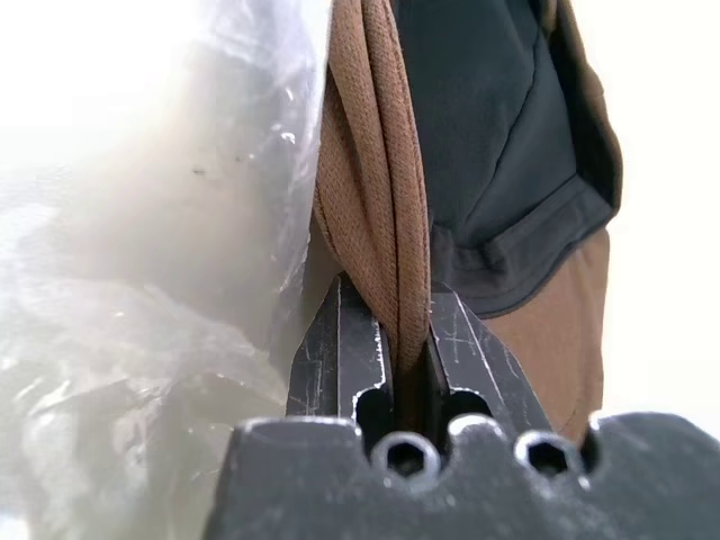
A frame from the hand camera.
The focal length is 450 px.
Question: For this image, determine the depth of the spot at (440, 374). Report lengths in cm.
Answer: 6.6 centimetres

Question: Is the spot at (356, 178) in excess of 10 centimetres from the lens? (yes/no)
Answer: no

Question: From where this photo was taken, how far away is the spot at (392, 81) in cm?
Answer: 6.9 centimetres

Question: How far is the spot at (392, 81) from the spot at (347, 325) in cm?
Answer: 3.8 centimetres

Question: Can you tell if the spot at (482, 413) is more than 3 centimetres away from the camera? (yes/no)
Answer: yes

Question: How far away does the spot at (347, 325) sit from the point where this was shot in cm?
Answer: 6.9 centimetres

Question: How far is the spot at (488, 440) from where the picture was taken in cm?
Answer: 5.0 centimetres

Question: How far back from the lens is the spot at (368, 340) in cm?
Answer: 6.7 centimetres

